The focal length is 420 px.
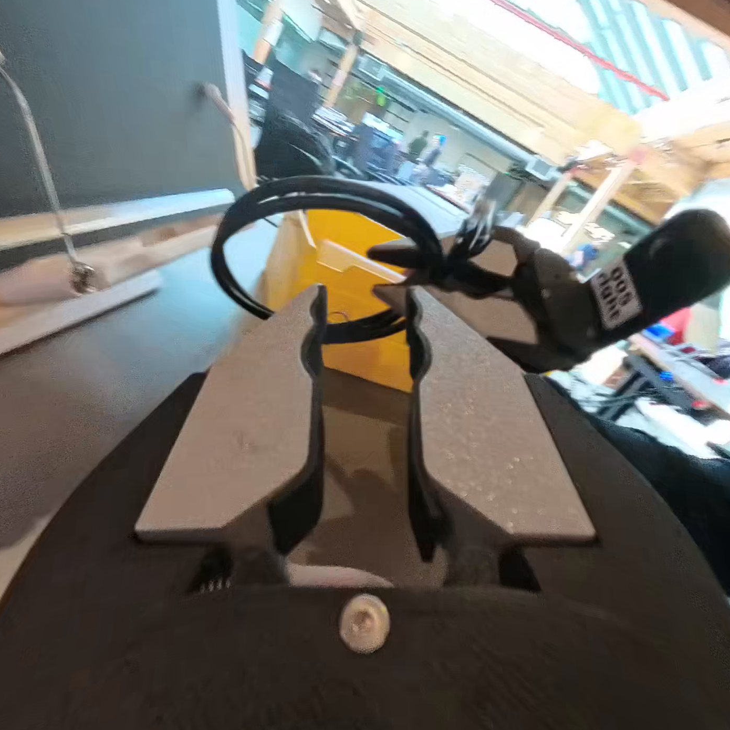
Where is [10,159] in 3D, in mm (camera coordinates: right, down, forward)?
(-122, -72, 141)

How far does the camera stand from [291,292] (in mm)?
333

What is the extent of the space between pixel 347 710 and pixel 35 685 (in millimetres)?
36

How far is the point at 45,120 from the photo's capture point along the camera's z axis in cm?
15.4

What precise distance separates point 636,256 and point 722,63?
5.983m

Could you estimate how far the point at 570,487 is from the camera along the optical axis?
7.2cm

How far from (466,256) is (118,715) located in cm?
22.0

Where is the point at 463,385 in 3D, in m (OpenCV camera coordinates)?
(0.021, 0.004, 0.091)

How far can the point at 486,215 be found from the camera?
0.771ft

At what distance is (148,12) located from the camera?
211 millimetres

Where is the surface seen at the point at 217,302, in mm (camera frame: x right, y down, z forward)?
(-133, -60, 382)

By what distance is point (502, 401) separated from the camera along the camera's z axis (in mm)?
87

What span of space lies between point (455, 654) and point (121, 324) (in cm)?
30.8

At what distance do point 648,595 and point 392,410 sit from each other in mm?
327

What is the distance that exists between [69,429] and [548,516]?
22.6cm

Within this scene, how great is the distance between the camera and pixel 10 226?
143mm

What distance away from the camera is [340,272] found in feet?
1.034

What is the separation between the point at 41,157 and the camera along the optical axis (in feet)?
0.489
